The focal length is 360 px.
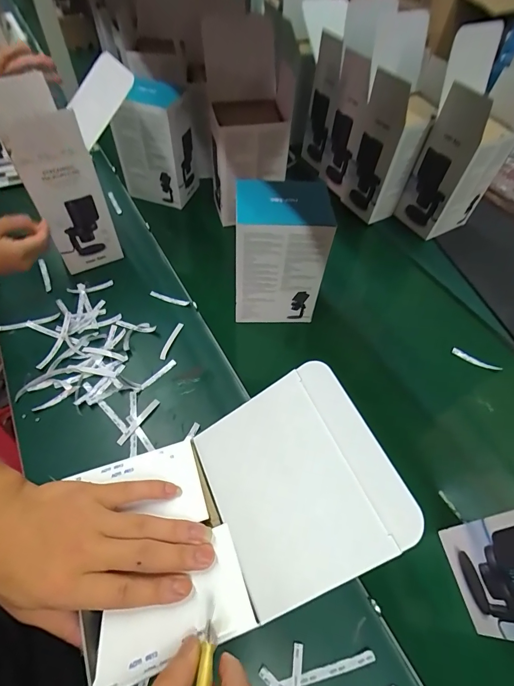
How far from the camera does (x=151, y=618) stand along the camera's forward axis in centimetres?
24.8

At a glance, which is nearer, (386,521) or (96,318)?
(386,521)

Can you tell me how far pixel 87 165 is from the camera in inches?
23.43

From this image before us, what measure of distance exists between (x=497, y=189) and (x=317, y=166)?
62.9 cm

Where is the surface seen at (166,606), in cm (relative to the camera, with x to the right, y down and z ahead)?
(-6.4, 18.6, 25.2)

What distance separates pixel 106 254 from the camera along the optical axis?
74.5 centimetres

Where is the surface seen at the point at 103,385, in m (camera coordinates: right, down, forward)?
(-0.259, 0.073, 0.603)

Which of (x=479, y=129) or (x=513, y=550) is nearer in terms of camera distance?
(x=513, y=550)

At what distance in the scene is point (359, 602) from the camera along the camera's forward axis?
17.02 inches

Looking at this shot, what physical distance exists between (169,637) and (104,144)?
1034 millimetres

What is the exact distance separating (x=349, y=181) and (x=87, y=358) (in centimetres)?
73.0

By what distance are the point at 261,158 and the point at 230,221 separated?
6.30 inches

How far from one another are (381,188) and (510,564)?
0.712m

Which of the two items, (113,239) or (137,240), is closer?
(113,239)

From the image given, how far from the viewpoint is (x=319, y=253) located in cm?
55.3

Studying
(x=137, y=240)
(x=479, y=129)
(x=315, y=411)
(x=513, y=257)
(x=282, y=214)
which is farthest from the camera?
(x=513, y=257)

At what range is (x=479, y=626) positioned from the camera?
1.418 ft

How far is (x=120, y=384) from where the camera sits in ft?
1.969

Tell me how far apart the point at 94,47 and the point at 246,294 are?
4.800ft

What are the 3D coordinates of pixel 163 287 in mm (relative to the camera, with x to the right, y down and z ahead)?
(-194, -115, 739)

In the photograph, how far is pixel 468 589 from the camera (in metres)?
0.449

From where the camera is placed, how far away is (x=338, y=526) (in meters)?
0.246

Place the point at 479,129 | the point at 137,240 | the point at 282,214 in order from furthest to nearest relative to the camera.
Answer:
the point at 137,240
the point at 479,129
the point at 282,214
